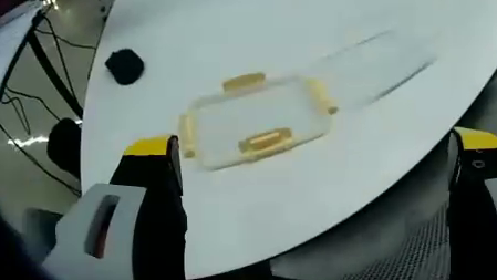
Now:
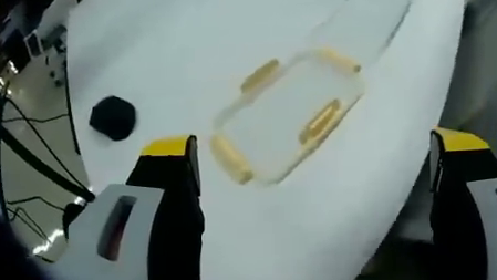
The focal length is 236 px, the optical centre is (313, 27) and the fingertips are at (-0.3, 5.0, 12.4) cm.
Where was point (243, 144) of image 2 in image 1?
[201, 130]
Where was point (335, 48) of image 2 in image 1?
[325, 83]
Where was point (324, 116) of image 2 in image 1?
[269, 138]
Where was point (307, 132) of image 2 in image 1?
[247, 143]
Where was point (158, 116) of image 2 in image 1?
[158, 79]
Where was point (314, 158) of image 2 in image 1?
[250, 168]
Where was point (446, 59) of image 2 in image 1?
[431, 137]
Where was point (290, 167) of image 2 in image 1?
[226, 165]
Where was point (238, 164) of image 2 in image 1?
[189, 141]
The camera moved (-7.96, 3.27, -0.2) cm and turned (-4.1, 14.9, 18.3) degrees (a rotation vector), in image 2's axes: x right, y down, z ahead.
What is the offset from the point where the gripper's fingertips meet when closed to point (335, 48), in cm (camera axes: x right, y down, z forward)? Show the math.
Same point in image 1: (325, 83)
Lens distortion: small
Without the rotation = (325, 83) rotated by (4.1, -14.9, -18.3) degrees = (279, 69)
Parallax in x = 279 - 335 = -56 px
Pixels from centre = 279 - 313 = -34 px
Depth = (focal length · move right - pixels from centre · move ahead) / parallax = (236 · (-7.96) - (-34) · (-0.2)) / (-56) = (-1878.56 - 6.8) / (-56) = -1885.36 / (-56) = 33.7 cm
Right of the camera = (x - centre x) · depth / focal length = (335 - 313) · 33.7 / 236 = 3.1 cm
Down from the camera = (y - centre y) · depth / focal length = (48 - 27) · 33.7 / 236 = 3.0 cm
From the fingertips = (right, down, depth) - fingertips = (3.1, 3.0, 33.7) - (-0.3, 5.0, 12.4) = (3.4, -2.0, 21.3) cm
Would closing now pinch that exact spot? no
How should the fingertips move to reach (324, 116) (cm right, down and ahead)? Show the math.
Same point in image 1: (269, 138)
Lens distortion: noticeable, but triangulation still works here
Without the rotation = (269, 138) rotated by (4.1, -14.9, -18.3) degrees = (242, 143)
Parallax in x = 242 - 324 = -82 px
Pixels from centre = 242 - 313 = -71 px
Depth = (focal length · move right - pixels from centre · move ahead) / parallax = (236 · (-7.96) - (-71) · (-0.2)) / (-82) = (-1878.56 - 14.2) / (-82) = -1892.76 / (-82) = 23.1 cm
Right of the camera ≈ 1.1 cm
Down from the camera ≈ 9.2 cm
From the fingertips = (right, down, depth) - fingertips = (1.1, 9.2, 23.1) - (-0.3, 5.0, 12.4) = (1.4, 4.2, 10.7) cm
Would closing now pinch that exact spot? no
